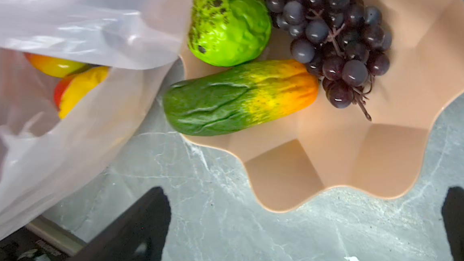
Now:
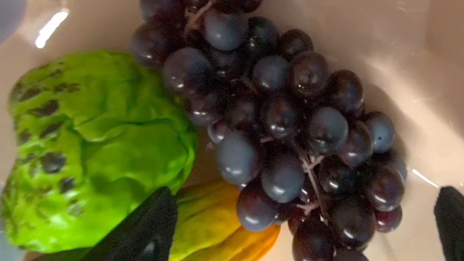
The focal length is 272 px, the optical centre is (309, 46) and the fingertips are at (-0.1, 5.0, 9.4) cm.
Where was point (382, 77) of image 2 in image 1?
out of view
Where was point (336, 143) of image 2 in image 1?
[342, 2]
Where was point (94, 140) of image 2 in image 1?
out of view
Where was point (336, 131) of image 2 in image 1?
out of view
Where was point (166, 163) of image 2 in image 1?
[259, 20]
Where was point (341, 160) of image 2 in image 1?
[347, 22]
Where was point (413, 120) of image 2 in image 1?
[392, 8]
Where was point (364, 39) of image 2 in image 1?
out of view
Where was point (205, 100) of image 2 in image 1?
out of view
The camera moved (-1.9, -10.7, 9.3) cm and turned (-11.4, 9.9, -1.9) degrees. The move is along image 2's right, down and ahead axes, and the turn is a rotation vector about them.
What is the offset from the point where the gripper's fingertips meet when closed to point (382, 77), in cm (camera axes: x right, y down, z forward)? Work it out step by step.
Match in image 1: out of view, so can't triangulate
Depth ≈ 13.7 cm
Right of the camera = (x - centre x) * depth / focal length = (382 - 309) * 13.7 / 272 = 3.7 cm
Down from the camera = (y - centre y) * depth / focal length = (77 - 46) * 13.7 / 272 = 1.6 cm
Offset = (right, down, depth) - fingertips = (3.7, 1.6, 13.7) - (-0.1, 5.0, 9.4) = (3.8, -3.4, 4.3) cm
Is that point where the fingertips would close? no
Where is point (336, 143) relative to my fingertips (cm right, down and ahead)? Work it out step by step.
Match in image 1: (342, 2)
Lens distortion: small
With the camera's turn undone = (342, 2) rotated by (11.4, -9.9, 1.9) degrees = (298, -55)
Disparity in y = -55 - 143 = -198 px
Pixels from centre = -55 - 46 = -101 px
Depth = (focal length * move down - pixels from centre * move ahead) / disparity = (272 * (-10.7) - (-101) * 9.3) / (-198) = (-2910.4 - (-939.3)) / (-198) = -1971.1 / (-198) = 10.0 cm
Right of the camera ≈ 1.0 cm
Down from the camera ≈ 3.3 cm
Offset = (right, down, depth) - fingertips = (1.0, 3.3, 10.0) - (-0.1, 5.0, 9.4) = (1.1, -1.7, 0.6) cm
Is that point where the fingertips would close? maybe
